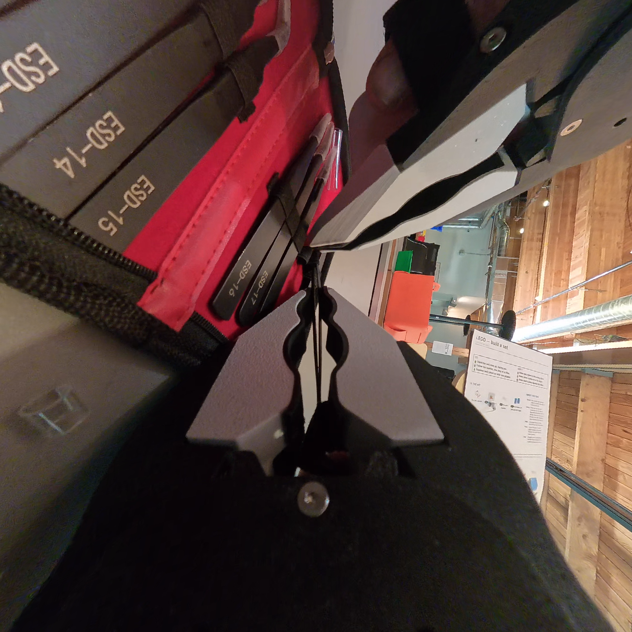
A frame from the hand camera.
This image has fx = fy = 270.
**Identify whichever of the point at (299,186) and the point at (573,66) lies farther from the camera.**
the point at (299,186)

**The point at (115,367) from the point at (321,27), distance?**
16.0 cm

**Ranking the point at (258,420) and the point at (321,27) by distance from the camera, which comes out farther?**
the point at (321,27)

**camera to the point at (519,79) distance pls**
7.7 cm

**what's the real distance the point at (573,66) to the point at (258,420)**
13.4 cm

